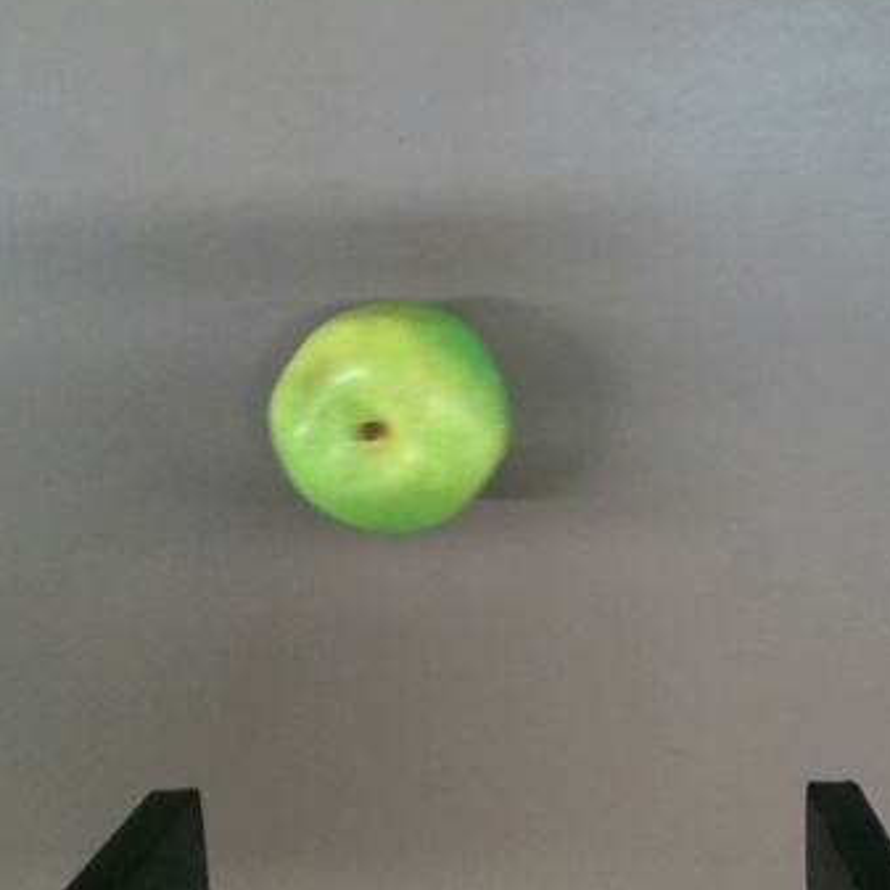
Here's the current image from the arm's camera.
Prompt: Is the green apple near (x=389, y=408) within 3 cm of the gripper's line of approach? Yes or no?
Response: no

